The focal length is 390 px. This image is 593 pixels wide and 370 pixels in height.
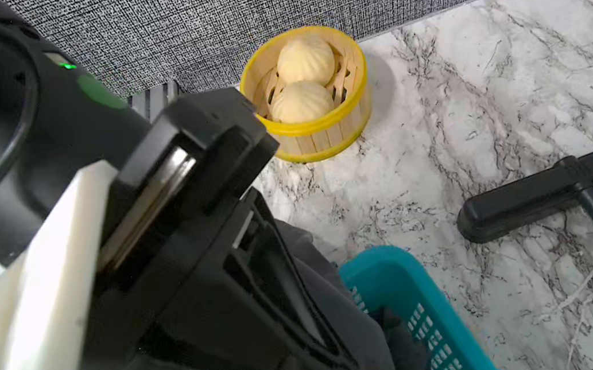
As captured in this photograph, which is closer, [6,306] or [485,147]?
[6,306]

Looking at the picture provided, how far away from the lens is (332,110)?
1.456 feet

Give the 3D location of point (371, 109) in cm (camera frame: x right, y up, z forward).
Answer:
(9.9, 9.3, 49.1)

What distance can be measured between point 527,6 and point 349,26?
0.264m

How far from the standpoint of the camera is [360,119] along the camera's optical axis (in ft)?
1.504

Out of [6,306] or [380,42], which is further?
[380,42]

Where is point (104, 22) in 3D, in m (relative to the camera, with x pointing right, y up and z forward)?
(-0.256, 0.206, 0.535)

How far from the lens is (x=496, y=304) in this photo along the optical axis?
0.357 meters

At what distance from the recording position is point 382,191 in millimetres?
443

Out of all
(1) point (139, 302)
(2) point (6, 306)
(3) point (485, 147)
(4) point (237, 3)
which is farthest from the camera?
(4) point (237, 3)

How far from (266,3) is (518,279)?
466 mm

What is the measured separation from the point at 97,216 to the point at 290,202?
0.384 metres

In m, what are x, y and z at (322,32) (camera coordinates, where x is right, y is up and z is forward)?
(0.036, 0.187, 0.491)

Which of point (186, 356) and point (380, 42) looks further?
point (380, 42)

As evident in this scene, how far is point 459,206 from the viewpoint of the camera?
1.348 feet

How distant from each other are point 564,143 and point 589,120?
0.147 ft

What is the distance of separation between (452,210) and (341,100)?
6.95 inches

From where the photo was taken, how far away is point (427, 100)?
19.07 inches

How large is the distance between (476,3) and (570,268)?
37.9 centimetres

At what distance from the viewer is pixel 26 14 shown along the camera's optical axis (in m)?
0.505

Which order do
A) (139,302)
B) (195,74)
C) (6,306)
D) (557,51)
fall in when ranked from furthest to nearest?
(195,74)
(557,51)
(139,302)
(6,306)

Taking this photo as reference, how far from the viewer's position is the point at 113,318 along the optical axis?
103mm

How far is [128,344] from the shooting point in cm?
10.5
